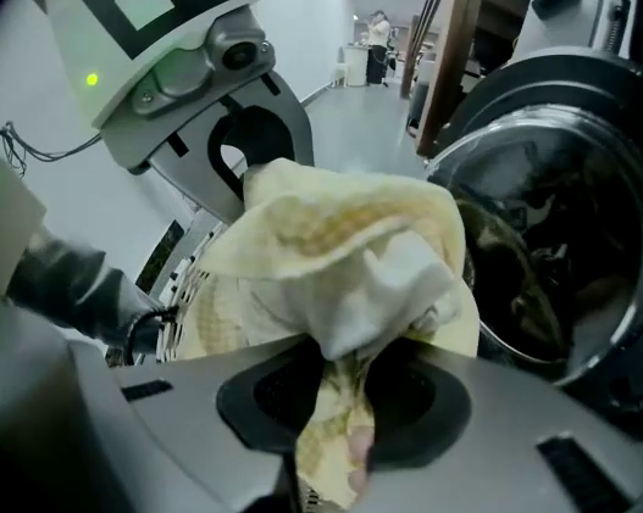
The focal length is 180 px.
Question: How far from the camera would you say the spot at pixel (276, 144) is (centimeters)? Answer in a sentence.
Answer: From the viewpoint of this photo, the spot at pixel (276, 144) is 11.3 cm away.

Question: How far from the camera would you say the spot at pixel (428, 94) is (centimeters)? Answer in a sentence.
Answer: From the viewpoint of this photo, the spot at pixel (428, 94) is 80.5 cm away.

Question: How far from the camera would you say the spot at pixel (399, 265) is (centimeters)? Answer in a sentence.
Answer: From the viewpoint of this photo, the spot at pixel (399, 265) is 8.3 cm away.

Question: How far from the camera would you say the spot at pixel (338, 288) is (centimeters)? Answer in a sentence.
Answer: From the viewpoint of this photo, the spot at pixel (338, 288) is 9.3 cm away.

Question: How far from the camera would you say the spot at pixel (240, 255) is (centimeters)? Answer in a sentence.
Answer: From the viewpoint of this photo, the spot at pixel (240, 255) is 9.5 cm away.

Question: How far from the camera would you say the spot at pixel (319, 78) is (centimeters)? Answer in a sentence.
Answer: From the viewpoint of this photo, the spot at pixel (319, 78) is 211.9 cm away.

